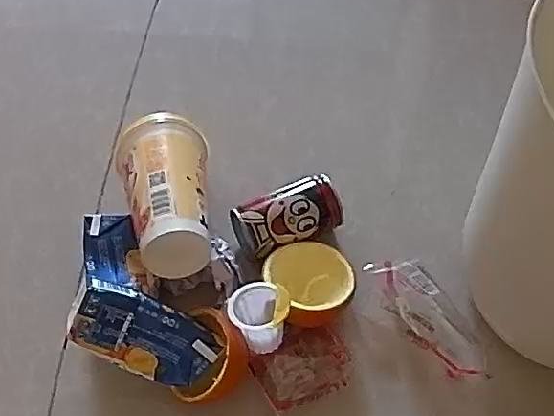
Question: Suppose the image is rotated so its right edge becomes the top edge. Would the yellow paper cup located at column 164, row 193 be below or above the red wrapper?
Answer: below

Question: If I exchange the positions of the yellow paper cup located at column 164, row 193 and the red wrapper, which way does the yellow paper cup located at column 164, row 193 travel in this photo, left or right?
Answer: right

Question: If objects were handed over in order from the top of the image to the bottom, which of the red wrapper or the yellow paper cup located at column 164, row 193 would be handed over first?
Answer: the yellow paper cup

